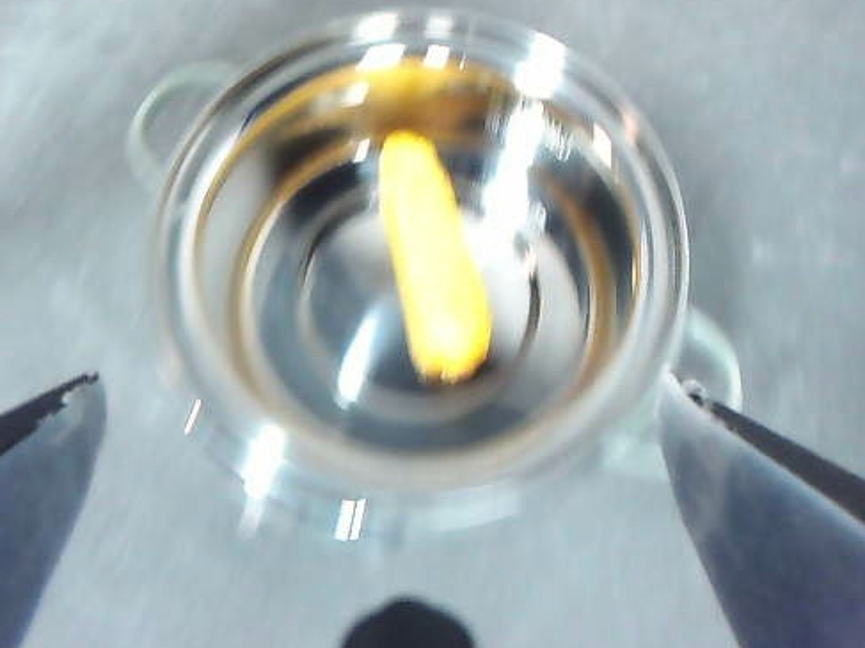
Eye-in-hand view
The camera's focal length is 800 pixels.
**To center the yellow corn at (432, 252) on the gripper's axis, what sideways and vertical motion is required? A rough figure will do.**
Right 2 centimetres, then down 7 centimetres

